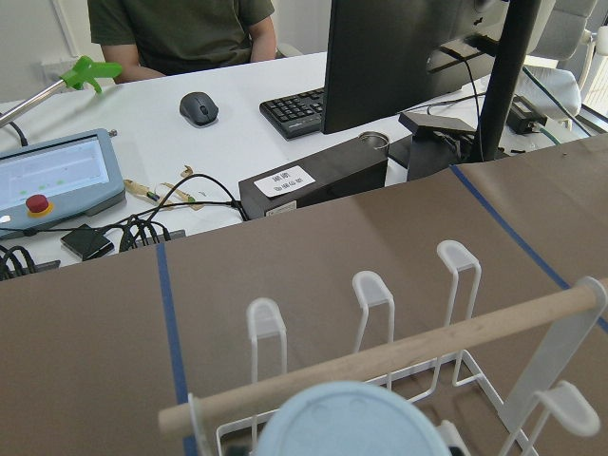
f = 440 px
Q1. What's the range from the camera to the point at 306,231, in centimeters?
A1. Estimated at 52.6 centimeters.

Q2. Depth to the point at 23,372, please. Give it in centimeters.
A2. Somewhere near 39.7 centimeters.

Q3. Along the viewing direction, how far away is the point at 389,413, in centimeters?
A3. Looks like 13.3 centimeters.

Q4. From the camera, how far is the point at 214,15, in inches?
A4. It's roughly 48.8 inches from the lens.

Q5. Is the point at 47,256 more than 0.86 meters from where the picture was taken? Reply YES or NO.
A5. NO

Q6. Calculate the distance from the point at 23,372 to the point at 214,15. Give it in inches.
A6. Best guess: 43.8 inches.

